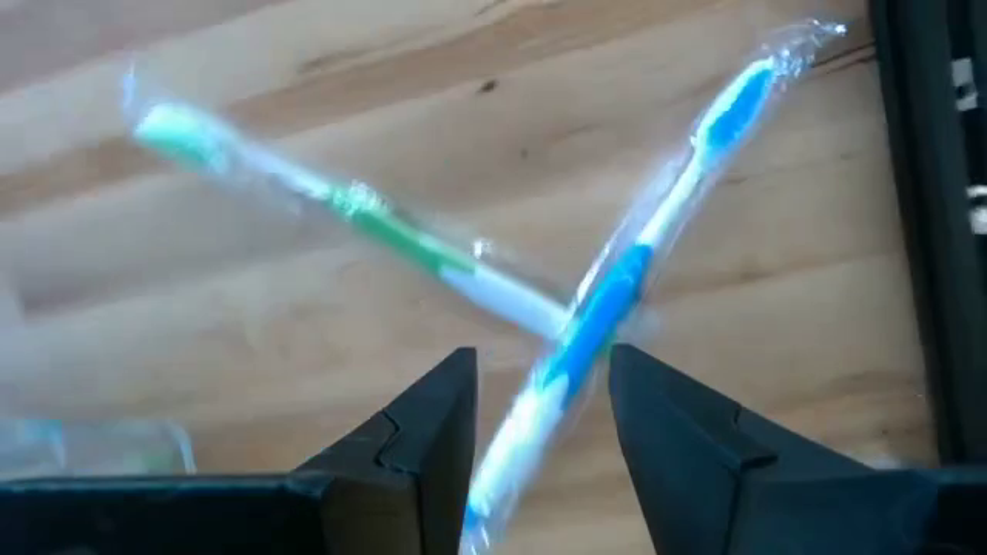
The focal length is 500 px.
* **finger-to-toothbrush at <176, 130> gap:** 6.5 inches
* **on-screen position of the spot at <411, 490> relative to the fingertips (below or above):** below
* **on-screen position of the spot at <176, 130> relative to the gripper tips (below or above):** above
